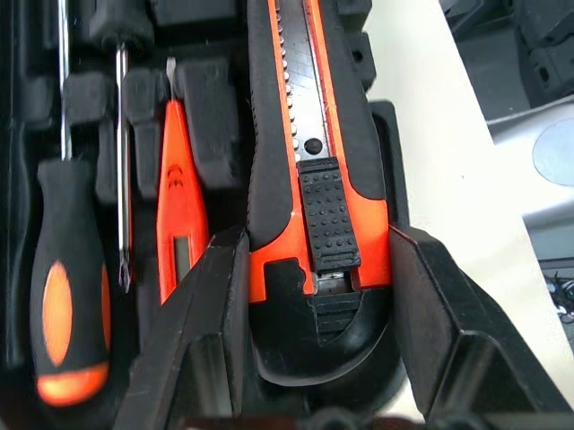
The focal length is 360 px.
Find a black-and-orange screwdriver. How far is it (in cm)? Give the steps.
Position in the image: (67, 287)
Edge pixels: (70, 131), (70, 405)
Apparent size = 405 - 131 = 274 px
Physical size ≈ 9.1 cm
Distance = focal length * physical size / apparent size = 360 * 9.1 / 274 = 12.0 cm
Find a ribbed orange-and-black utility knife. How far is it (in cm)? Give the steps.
Position in the image: (309, 179)
Edge pixels: (249, 193), (385, 190)
Apparent size = sqrt((385 - 249)^2 + (193 - 190)^2) = 136 px
Physical size ≈ 3.8 cm
Distance = focal length * physical size / apparent size = 360 * 3.8 / 136 = 10.1 cm
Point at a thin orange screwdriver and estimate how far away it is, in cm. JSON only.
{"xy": [180, 210], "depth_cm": 11.3}
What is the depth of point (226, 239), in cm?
9.3
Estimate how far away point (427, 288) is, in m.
0.07
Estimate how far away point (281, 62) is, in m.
0.11
